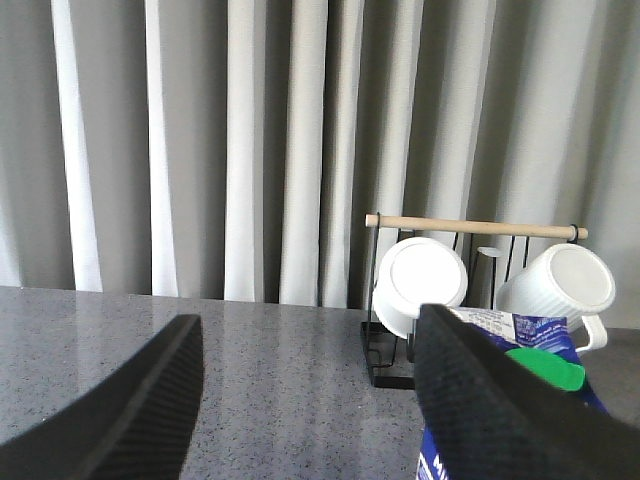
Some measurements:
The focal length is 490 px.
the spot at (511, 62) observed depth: 65 centimeters
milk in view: yep
